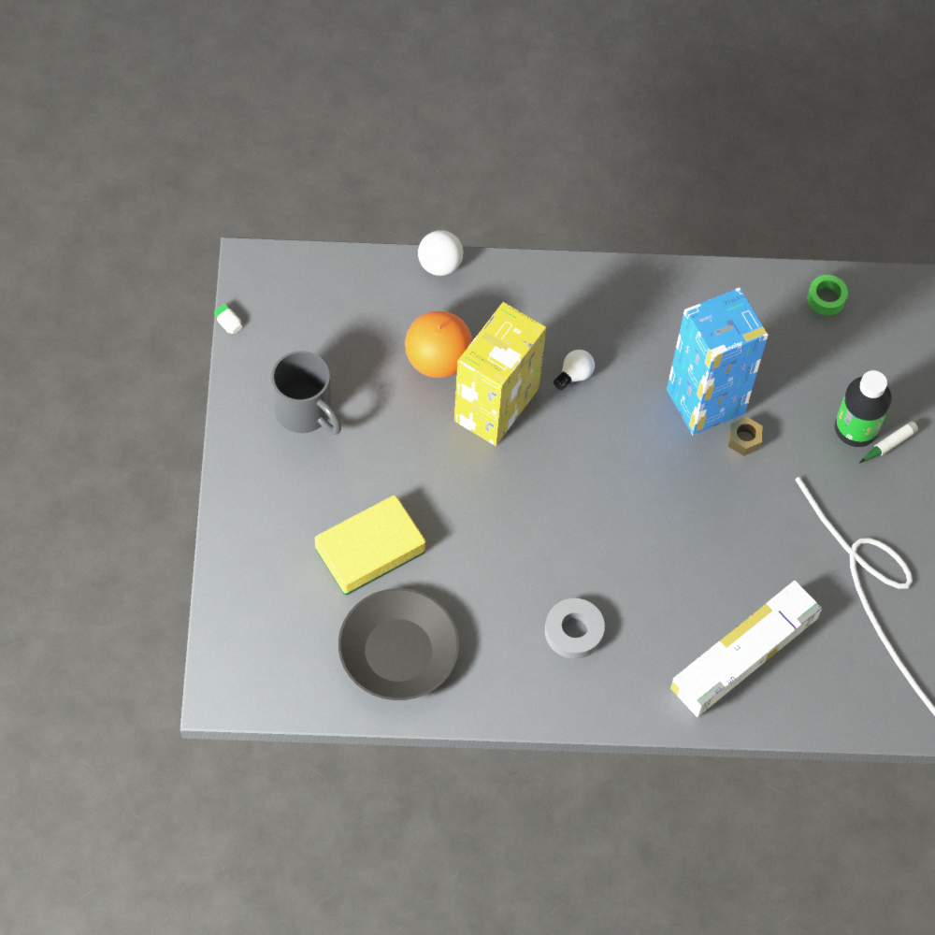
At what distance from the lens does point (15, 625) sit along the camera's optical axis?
379.9 centimetres

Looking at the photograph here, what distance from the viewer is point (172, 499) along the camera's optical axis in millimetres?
3907

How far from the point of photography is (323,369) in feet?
9.429

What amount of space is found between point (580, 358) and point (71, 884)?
50.03 inches

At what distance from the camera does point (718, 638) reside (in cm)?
280.6

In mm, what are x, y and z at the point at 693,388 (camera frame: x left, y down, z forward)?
(-271, -95, 2854)

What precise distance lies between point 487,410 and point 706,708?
43.8 centimetres

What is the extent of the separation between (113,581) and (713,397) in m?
1.341

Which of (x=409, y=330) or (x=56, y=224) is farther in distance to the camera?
(x=56, y=224)

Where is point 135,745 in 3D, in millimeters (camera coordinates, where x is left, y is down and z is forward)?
(519, 435, 3717)

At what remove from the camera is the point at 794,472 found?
290.6 centimetres

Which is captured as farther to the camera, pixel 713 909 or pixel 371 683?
pixel 713 909

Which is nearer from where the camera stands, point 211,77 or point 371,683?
point 371,683

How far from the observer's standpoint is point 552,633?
278.1 centimetres

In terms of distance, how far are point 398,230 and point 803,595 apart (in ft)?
5.107

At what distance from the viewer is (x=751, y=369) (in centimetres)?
282.9

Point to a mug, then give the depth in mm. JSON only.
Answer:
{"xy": [303, 394], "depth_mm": 2928}

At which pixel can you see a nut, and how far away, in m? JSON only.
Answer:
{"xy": [745, 427], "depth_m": 2.920}

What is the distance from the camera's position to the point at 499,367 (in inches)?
109.50
